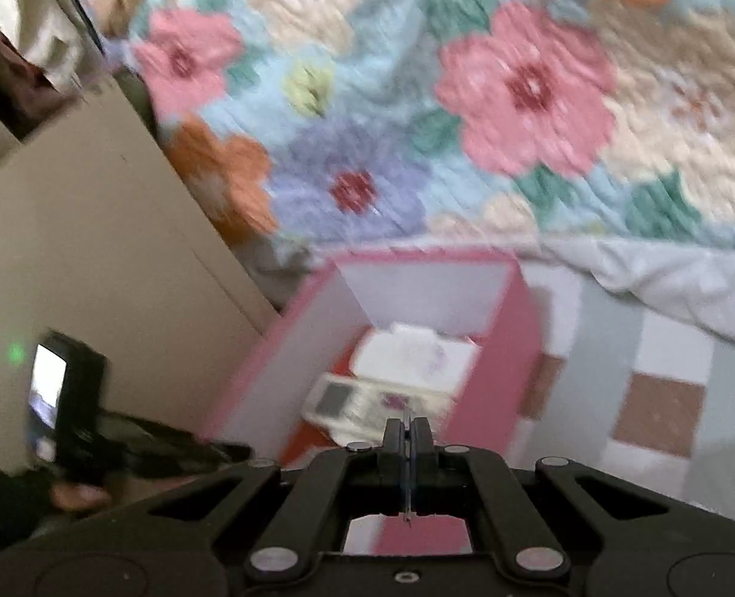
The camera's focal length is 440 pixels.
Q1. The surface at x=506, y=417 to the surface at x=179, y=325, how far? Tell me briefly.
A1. Just about 0.309 m.

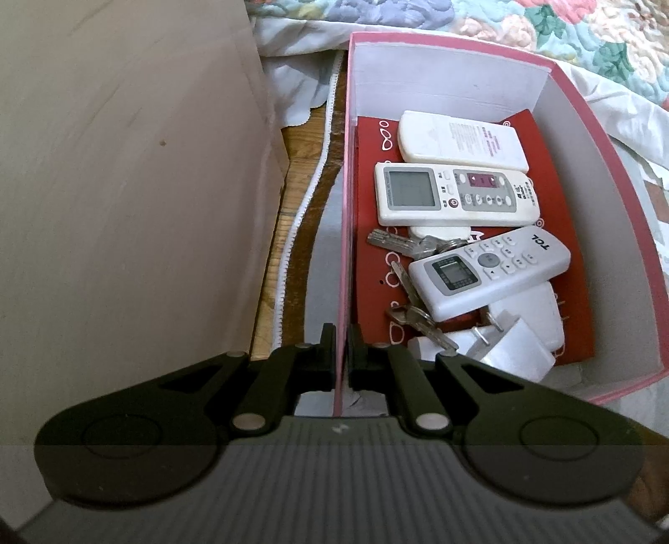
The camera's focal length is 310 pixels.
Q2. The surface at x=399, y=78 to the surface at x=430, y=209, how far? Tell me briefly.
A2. Just about 0.141 m.

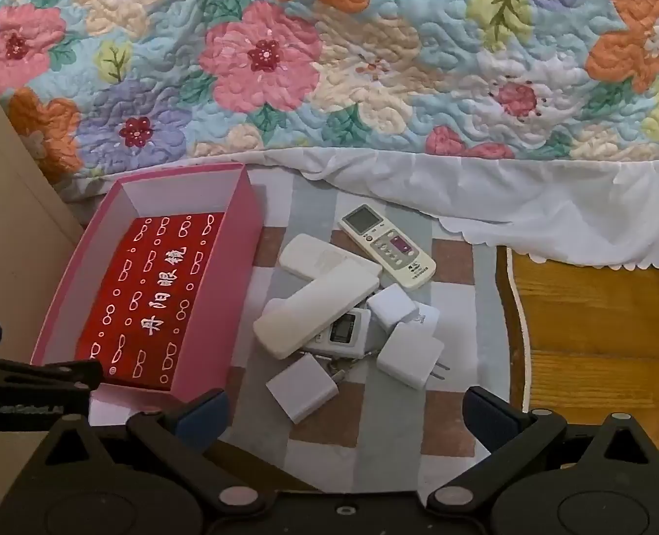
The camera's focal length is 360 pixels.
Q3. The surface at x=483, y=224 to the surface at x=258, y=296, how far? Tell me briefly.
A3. Just about 0.306 m.

